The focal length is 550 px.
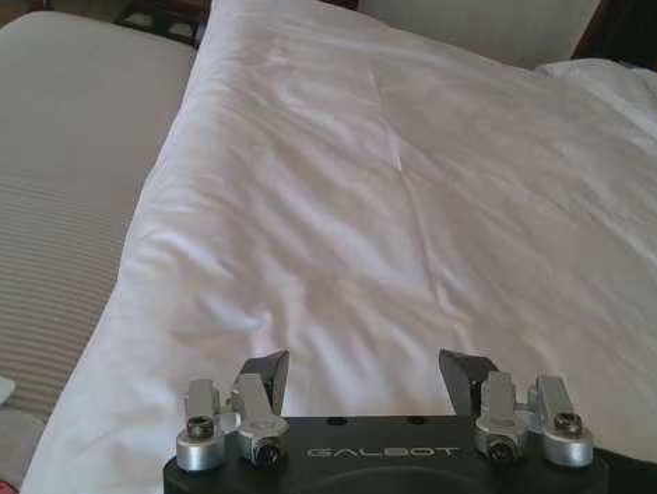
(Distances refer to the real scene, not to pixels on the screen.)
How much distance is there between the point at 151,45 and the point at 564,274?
3.889ft

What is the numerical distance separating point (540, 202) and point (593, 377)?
0.371 metres

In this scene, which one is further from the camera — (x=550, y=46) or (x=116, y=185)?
(x=550, y=46)

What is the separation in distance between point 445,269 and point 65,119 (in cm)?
76.3

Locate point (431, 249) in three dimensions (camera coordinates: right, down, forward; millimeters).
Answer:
(118, 3, 630)

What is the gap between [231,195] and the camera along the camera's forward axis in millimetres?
632

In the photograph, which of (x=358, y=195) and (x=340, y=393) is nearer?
(x=340, y=393)

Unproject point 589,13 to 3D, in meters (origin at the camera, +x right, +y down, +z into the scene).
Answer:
(1.688, -1.512, 3.504)

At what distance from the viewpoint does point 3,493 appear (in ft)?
1.391

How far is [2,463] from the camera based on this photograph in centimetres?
43.9

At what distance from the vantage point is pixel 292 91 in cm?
95.7

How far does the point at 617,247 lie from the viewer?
81.5 cm

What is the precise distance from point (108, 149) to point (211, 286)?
1.905 ft

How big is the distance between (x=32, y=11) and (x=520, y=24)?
300.7 centimetres

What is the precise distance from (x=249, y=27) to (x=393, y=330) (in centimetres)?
91.2

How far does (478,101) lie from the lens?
3.861 feet

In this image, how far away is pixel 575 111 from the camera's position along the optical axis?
1.394 meters

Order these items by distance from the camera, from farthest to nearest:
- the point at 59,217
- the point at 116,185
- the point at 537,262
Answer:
the point at 116,185 > the point at 59,217 > the point at 537,262

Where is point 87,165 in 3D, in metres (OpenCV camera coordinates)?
(-0.393, -0.132, 0.901)

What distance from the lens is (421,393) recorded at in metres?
0.448

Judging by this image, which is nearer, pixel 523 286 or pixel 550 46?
pixel 523 286

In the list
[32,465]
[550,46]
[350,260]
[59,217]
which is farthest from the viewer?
[550,46]

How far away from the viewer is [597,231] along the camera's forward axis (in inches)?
32.87
